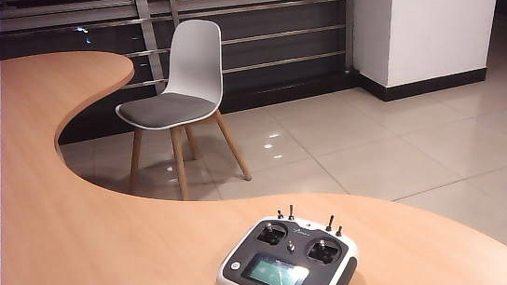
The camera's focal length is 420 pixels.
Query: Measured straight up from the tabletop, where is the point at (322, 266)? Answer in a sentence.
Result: Relative to the tabletop, the height of the point at (322, 266) is 2.1 inches.
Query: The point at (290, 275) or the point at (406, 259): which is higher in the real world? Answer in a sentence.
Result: Of the point at (290, 275) and the point at (406, 259), the point at (290, 275) is higher.
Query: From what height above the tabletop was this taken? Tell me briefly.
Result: The lens's height over the tabletop is 17.8 inches.
